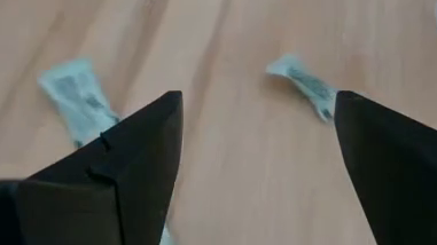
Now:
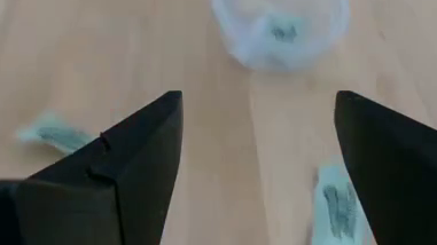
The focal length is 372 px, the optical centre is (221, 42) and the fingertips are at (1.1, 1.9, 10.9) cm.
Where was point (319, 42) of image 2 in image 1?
out of view
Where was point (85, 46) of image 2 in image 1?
out of view
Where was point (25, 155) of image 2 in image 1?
[271, 88]
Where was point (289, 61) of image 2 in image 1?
out of view
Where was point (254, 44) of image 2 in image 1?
out of view
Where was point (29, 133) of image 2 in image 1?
[275, 69]
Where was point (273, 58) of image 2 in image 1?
out of view
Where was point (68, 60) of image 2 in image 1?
[297, 8]
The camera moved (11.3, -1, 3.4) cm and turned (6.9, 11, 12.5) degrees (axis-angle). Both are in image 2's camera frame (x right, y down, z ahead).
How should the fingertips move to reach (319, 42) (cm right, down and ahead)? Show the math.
Same point in image 1: out of view, so can't triangulate
Depth by eye ≈ 28.3 cm
Right of the camera = (x − centre x) × depth ÷ focal length = (319 − 221) × 28.3 ÷ 372 = 7.5 cm
Down from the camera = (y − centre y) × depth ÷ focal length = (42 − 42) × 28.3 ÷ 372 = 0.0 cm
Offset = (right, down, depth) − fingertips = (7.5, 0.0, 28.3) − (1.1, 1.9, 10.9) = (6.4, -1.9, 17.4) cm
Between the fingers? no
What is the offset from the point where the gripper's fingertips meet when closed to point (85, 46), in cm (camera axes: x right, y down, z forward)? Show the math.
Same point in image 1: out of view, so can't triangulate
Depth by eye ≈ 28.4 cm
Right of the camera = (x − centre x) × depth ÷ focal length = (85 − 221) × 28.4 ÷ 372 = -10.4 cm
Down from the camera = (y − centre y) × depth ÷ focal length = (46 − 42) × 28.4 ÷ 372 = 0.3 cm
Offset = (right, down, depth) − fingertips = (-10.4, 0.3, 28.4) − (1.1, 1.9, 10.9) = (-11.5, -1.6, 17.5) cm
Between the fingers? no
